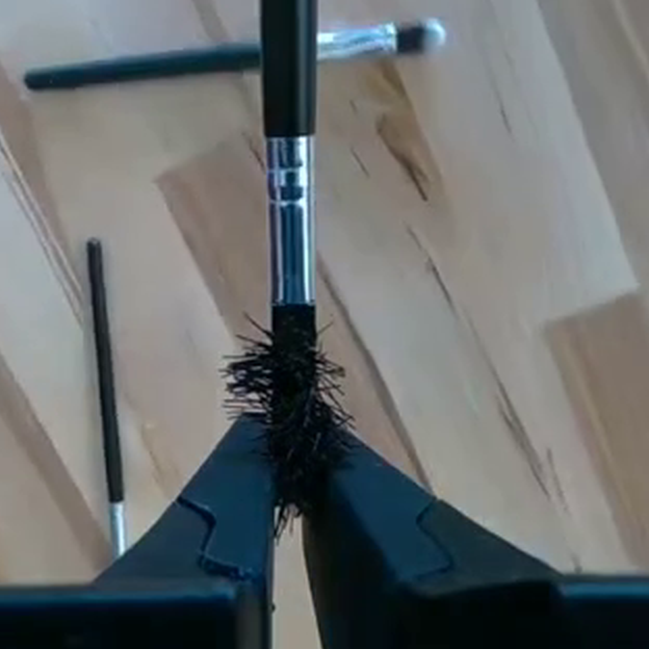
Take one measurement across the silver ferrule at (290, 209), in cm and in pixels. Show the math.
True size ≈ 2.2 cm
Edges: (289, 138), (292, 304)
Size in pixels = √((292 - 289)² + (304 - 138)²) = 166 px
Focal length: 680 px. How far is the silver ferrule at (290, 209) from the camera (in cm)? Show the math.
Depth = focal length · true size / size in pixels = 680 · 2.2 / 166 = 9.0 cm
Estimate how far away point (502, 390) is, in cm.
23.9
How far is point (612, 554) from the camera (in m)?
0.250
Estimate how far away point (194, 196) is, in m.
0.238
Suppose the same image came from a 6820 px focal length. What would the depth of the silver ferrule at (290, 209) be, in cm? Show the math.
Depth = focal length · true size / size in pixels = 6820 · 2.2 / 166 = 90.4 cm
